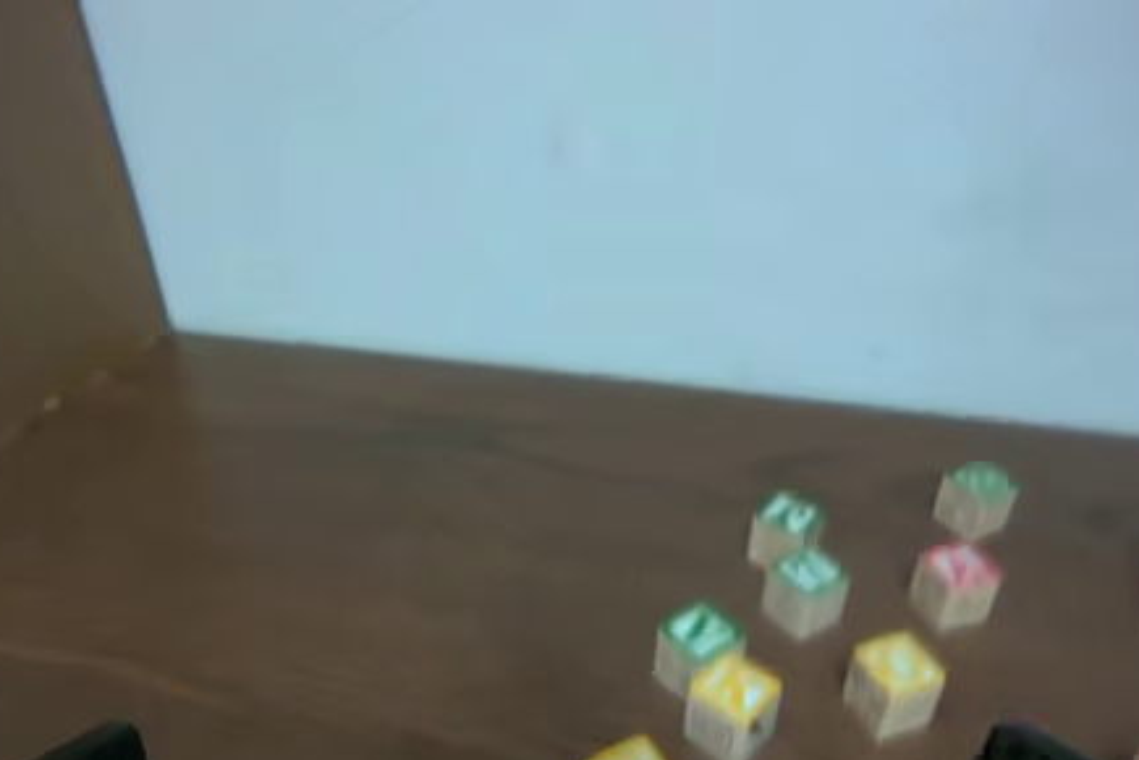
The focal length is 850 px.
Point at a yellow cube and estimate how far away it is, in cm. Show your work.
Position in the image: (894, 690)
Edges: (862, 645), (925, 725)
Span in pixels = sqrt((925 - 862)^2 + (725 - 645)^2) = 102 px
Physical span ≈ 4.4 cm
Depth = focal length * physical span / span in pixels = 850 * 4.4 / 102 = 36.7 cm
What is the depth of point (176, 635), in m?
0.44
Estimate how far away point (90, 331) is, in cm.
65.9
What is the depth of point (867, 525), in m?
0.50
